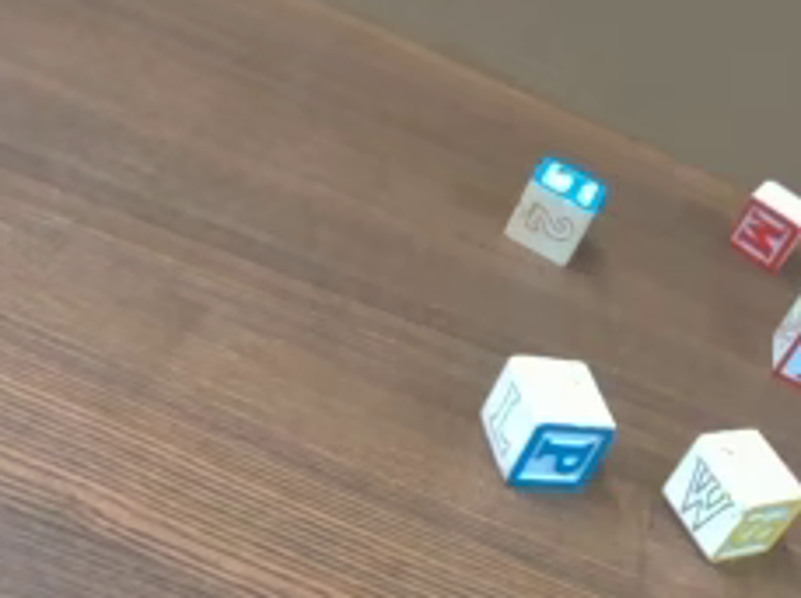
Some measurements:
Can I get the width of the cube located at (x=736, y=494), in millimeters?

39

